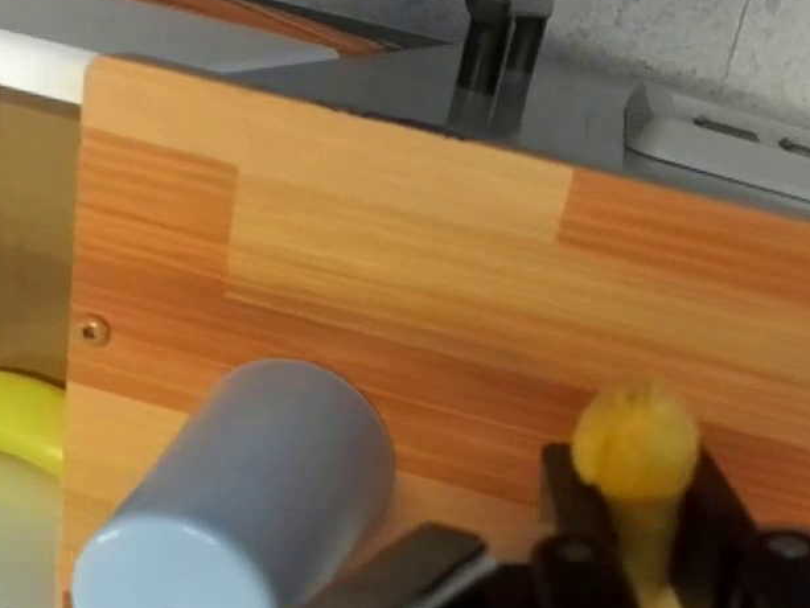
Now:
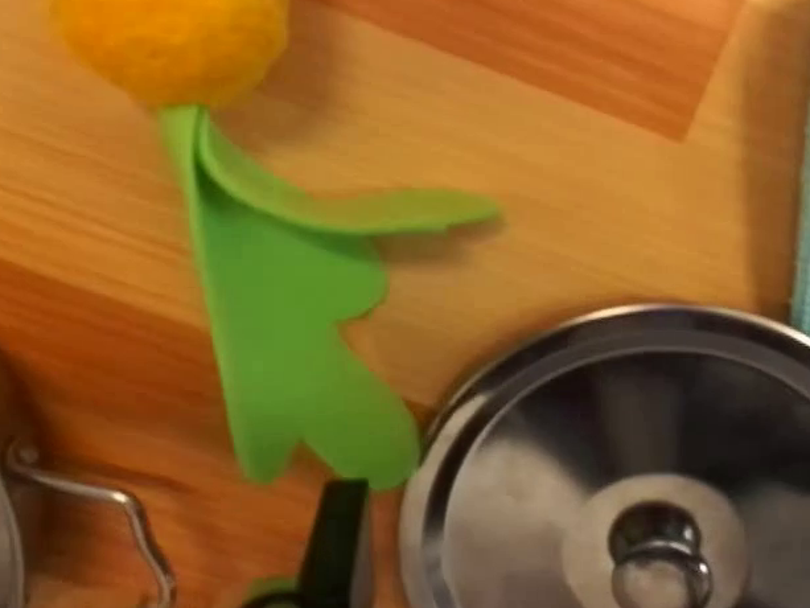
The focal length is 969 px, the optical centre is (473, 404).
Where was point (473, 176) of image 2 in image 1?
out of view
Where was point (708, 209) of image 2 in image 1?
out of view
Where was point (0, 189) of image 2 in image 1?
out of view
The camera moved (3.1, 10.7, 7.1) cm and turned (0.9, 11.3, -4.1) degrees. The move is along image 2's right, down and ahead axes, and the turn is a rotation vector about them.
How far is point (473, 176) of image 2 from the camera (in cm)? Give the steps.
Same point in image 1: out of view, so can't triangulate
Depth by eye ≈ 16.9 cm
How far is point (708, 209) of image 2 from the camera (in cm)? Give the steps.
Same point in image 1: out of view, so can't triangulate
Depth by eye ≈ 17.1 cm
